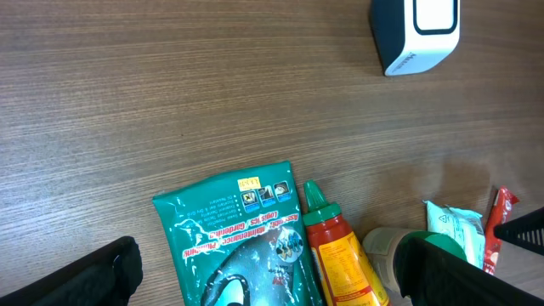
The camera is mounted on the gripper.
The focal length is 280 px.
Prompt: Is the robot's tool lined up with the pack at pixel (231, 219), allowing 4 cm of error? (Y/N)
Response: N

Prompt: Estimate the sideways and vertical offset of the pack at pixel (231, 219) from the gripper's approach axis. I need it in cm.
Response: 3.9 cm left, then 9.9 cm down

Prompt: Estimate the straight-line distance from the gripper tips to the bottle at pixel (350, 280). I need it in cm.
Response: 19.4 cm

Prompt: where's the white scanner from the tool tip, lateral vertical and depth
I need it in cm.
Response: 16.4 cm right, then 6.8 cm up, then 28.1 cm forward

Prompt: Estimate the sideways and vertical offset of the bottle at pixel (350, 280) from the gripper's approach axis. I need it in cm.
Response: 7.3 cm right, then 14.6 cm down

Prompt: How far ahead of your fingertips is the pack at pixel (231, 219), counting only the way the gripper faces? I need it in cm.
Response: 13.7 cm

